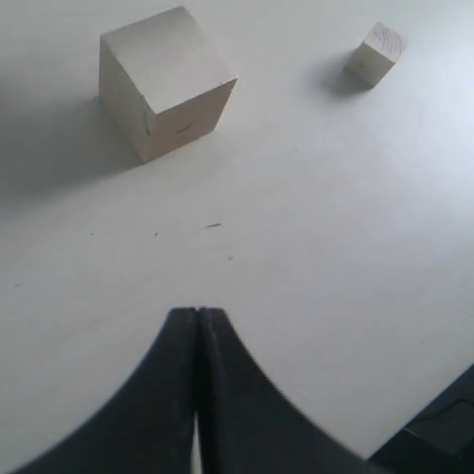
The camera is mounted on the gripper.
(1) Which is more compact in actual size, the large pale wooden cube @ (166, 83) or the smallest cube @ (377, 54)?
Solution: The smallest cube
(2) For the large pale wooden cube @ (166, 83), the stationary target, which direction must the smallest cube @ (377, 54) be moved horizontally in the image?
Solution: Left
